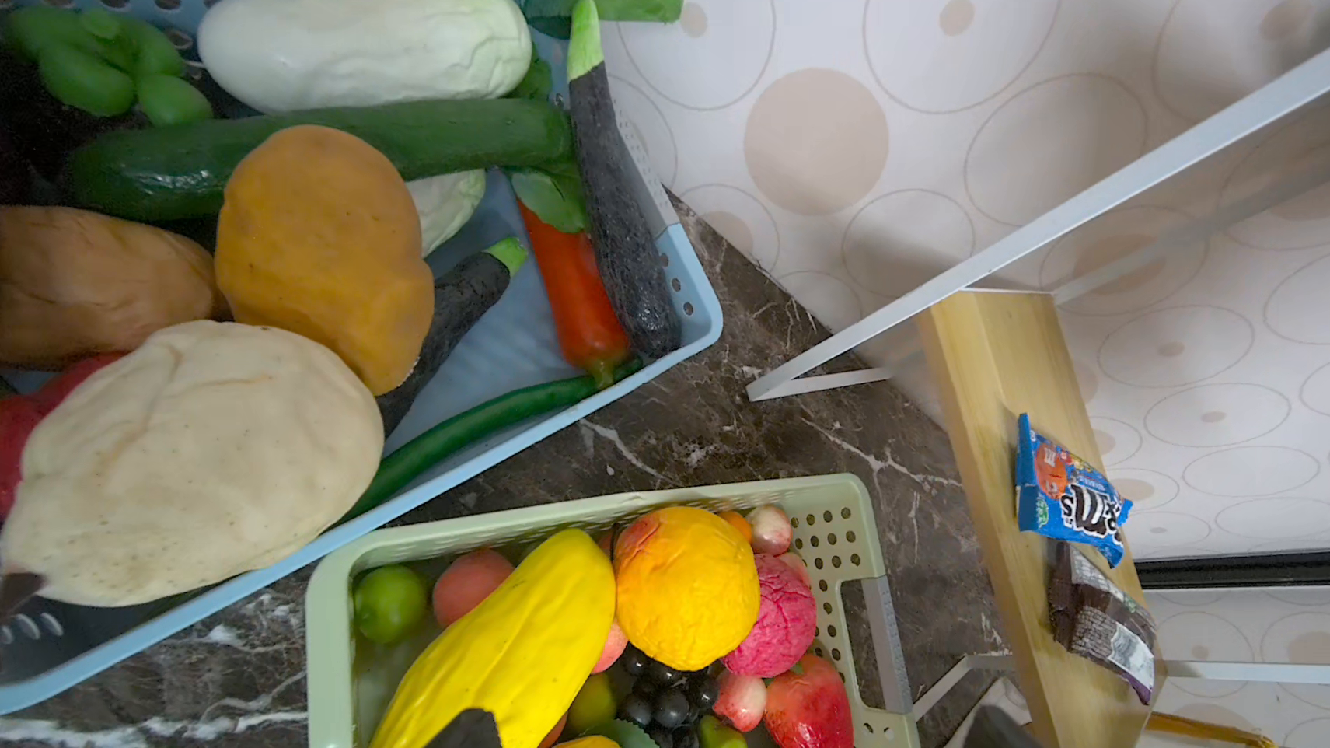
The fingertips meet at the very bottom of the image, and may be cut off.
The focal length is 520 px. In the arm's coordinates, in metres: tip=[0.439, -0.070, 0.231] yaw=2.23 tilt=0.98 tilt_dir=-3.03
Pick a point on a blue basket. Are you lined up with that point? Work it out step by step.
Blue basket: pixel (513, 331)
Where the gripper would land, going straight down: (507, 691)
Offset right in the picture ~ 0.005 m
Offset up in the picture ~ 0.177 m
Picture right, in the arm's axes = (cos(yaw), sin(yaw)) = (cos(2.23), sin(2.23)) = (-0.612, 0.790)
Picture up, in the arm's axes = (-sin(yaw), cos(yaw)) = (-0.790, -0.612)
Move = offset right * picture right + offset up * picture up = 0.005 * (-0.612, 0.790) + 0.177 * (-0.790, -0.612) = (-0.143, -0.104) m
Target = tip + move = (0.439, -0.070) + (-0.143, -0.104) = (0.296, -0.174) m
Length of the move = sqrt((-0.143)**2 + (-0.104)**2) = 0.177 m
Lined up (within 0.02 m)? 0.177 >= 0.02, so no
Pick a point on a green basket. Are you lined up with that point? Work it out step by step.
Green basket: pixel (850, 538)
Where the gripper would land, going straight down: (507, 691)
Offset right in the picture ~ 0.221 m
Offset up in the picture ~ 0.074 m
Picture right, in the arm's axes = (cos(yaw), sin(yaw)) = (cos(2.23), sin(2.23)) = (-0.612, 0.790)
Picture up, in the arm's axes = (-sin(yaw), cos(yaw)) = (-0.790, -0.612)
Move = offset right * picture right + offset up * picture up = 0.221 * (-0.612, 0.790) + 0.074 * (-0.790, -0.612) = (-0.194, 0.129) m
Target = tip + move = (0.439, -0.070) + (-0.194, 0.129) = (0.245, 0.059) m
Length of the move = sqrt((-0.194)**2 + 0.129**2) = 0.233 m
Lined up (within 0.02 m)? 0.233 >= 0.02, so no
